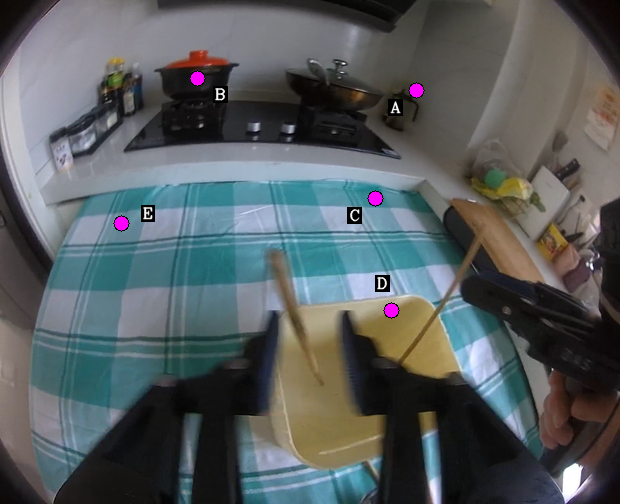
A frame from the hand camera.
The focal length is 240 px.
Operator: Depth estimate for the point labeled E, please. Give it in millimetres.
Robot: ~345 millimetres
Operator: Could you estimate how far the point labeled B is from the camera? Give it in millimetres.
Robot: ~444 millimetres
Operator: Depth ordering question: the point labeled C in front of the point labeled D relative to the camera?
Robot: no
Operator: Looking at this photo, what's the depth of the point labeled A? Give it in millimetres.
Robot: ~778 millimetres
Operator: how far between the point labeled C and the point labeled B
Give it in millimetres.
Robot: ~562 millimetres
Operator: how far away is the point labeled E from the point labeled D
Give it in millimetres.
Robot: ~462 millimetres
